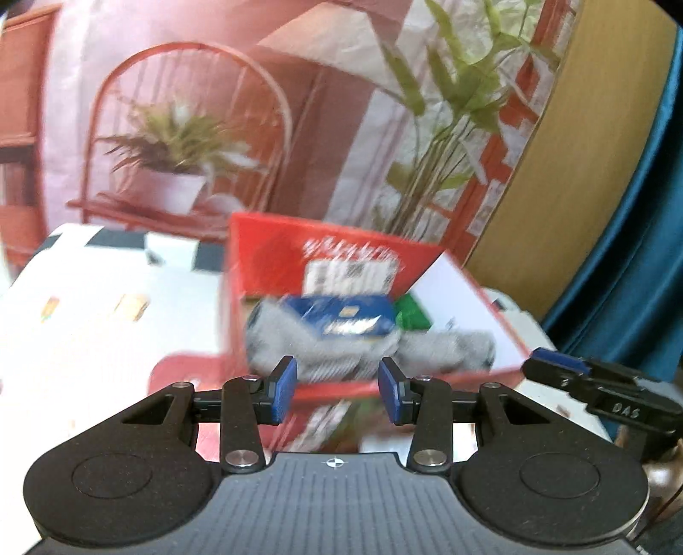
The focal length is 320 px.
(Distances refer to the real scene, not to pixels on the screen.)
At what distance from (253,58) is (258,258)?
0.351 meters

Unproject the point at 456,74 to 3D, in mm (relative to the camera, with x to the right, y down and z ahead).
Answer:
(230, -403, 477)

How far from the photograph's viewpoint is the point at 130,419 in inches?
2.69

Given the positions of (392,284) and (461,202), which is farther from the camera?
(461,202)

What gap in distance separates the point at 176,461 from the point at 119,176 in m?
0.632

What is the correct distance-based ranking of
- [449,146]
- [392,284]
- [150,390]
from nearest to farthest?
[150,390] < [392,284] < [449,146]

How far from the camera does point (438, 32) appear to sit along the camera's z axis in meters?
0.420

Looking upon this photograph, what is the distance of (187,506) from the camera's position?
4.2cm

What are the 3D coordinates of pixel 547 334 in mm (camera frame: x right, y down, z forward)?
(559, 128, 706)

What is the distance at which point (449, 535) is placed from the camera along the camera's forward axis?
37 mm

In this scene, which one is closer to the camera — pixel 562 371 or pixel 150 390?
pixel 562 371

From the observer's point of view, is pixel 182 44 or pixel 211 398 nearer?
pixel 211 398

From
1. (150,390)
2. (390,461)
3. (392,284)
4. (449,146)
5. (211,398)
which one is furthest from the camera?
(449,146)

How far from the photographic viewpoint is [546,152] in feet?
1.878

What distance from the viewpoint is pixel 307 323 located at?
32.0cm

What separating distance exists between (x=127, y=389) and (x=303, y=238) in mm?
252

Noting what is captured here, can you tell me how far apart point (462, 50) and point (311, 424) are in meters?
0.642

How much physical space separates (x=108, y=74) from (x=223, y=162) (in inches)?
11.75

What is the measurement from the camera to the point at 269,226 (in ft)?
1.121

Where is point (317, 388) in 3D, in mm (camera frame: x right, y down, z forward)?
(-11, 61, 185)

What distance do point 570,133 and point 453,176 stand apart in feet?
1.086

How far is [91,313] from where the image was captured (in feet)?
0.963

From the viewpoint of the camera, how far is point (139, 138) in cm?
45.3
